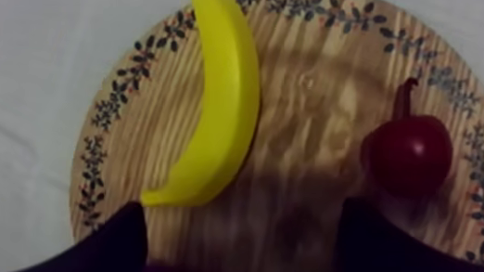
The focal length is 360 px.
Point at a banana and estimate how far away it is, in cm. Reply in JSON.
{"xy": [204, 170], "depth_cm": 22.9}
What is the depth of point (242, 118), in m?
0.23
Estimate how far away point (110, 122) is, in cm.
27.5
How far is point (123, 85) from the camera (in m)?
0.27
